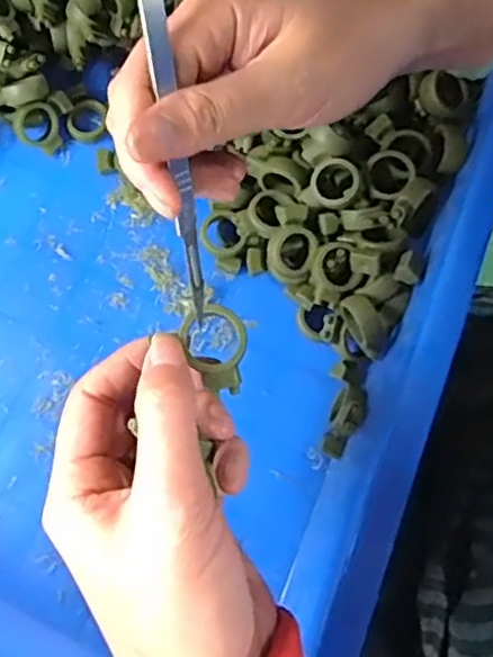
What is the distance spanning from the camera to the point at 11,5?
0.35 m

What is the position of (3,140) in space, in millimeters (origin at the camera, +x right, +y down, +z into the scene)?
(-153, -119, 389)

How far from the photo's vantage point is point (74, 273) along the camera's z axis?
0.38 metres

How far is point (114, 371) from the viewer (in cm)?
26.7

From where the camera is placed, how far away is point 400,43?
9.62 inches

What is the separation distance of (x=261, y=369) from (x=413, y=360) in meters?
0.08

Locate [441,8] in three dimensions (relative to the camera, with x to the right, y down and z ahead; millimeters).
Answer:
(74, -124, 251)

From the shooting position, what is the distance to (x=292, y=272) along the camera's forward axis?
14.48 inches

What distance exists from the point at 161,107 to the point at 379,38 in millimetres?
91

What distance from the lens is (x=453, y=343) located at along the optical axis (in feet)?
1.06

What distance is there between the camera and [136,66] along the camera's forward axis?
21.1 centimetres

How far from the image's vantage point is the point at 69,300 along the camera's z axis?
379mm

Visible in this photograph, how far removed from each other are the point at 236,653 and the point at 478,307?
36.9 cm

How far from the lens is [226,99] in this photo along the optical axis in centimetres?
21.1

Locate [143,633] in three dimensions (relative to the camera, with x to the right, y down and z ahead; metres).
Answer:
(-0.034, 0.093, 0.224)
